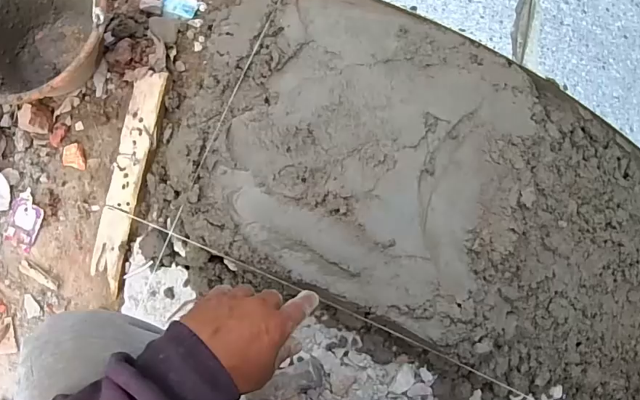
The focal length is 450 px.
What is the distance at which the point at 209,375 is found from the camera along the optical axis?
0.250m

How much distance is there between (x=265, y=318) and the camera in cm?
29.7

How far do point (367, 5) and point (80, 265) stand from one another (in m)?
0.604

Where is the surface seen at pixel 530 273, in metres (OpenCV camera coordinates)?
(0.295, 0.084, 0.565)

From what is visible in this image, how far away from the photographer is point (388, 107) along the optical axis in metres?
0.569

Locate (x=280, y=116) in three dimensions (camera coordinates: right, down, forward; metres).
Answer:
(-0.047, -0.107, 0.565)

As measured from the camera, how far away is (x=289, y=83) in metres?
0.573

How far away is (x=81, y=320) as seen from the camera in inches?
11.20

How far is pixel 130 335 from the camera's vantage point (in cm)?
29.7

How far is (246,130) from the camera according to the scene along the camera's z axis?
0.557m

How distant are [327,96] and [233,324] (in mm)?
369

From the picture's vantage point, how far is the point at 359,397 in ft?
1.846

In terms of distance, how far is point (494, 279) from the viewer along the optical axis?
54.3 centimetres

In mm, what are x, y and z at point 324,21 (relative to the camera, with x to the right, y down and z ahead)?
(18, -249, 592)

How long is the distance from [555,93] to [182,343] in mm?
639
